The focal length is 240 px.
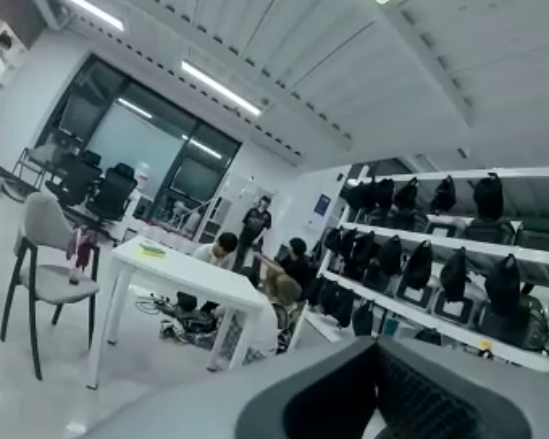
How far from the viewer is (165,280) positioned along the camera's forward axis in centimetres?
121.1

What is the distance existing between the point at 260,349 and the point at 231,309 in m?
0.36

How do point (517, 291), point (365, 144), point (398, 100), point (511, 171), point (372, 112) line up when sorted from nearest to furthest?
point (517, 291) < point (511, 171) < point (398, 100) < point (372, 112) < point (365, 144)

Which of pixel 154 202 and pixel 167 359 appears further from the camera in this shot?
pixel 154 202

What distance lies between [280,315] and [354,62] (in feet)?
9.57

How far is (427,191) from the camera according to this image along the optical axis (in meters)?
1.39

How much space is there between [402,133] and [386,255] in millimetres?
2040

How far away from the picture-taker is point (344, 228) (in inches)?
74.45

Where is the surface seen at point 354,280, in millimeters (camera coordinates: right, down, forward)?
(577, 464, 1735)

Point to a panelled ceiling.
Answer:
(528,4)

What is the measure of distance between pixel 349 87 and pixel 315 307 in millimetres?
2271

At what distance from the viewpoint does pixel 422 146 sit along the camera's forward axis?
2.36 m

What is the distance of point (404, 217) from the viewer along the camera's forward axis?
5.073 feet

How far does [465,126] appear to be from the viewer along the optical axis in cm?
167.4

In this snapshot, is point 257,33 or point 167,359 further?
point 257,33

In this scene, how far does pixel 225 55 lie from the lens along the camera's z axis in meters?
2.83

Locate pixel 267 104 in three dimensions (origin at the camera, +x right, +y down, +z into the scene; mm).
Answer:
(-186, -1737, 3640)

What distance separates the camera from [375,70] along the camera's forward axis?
1.97 meters
